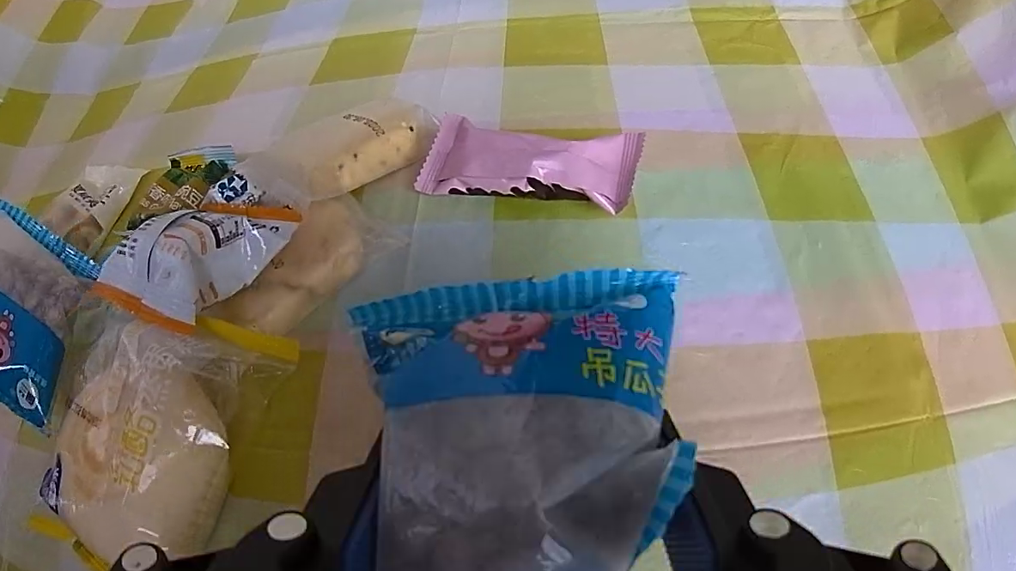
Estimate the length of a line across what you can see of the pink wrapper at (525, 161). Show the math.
Physical size ≈ 8.2 cm
Edge pixels: (429, 151), (634, 173)
Size in pixels = √((634 − 429)² + (173 − 151)²) = 206 px
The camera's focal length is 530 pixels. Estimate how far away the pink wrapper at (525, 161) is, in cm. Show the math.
Depth = focal length × physical size ÷ size in pixels = 530 × 8.2 ÷ 206 = 21.1 cm
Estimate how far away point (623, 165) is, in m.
0.194
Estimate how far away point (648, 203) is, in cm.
20.6
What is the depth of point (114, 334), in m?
0.136
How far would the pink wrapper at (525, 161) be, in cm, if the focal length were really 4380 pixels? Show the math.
Depth = focal length × physical size ÷ size in pixels = 4380 × 8.2 ÷ 206 = 174.3 cm
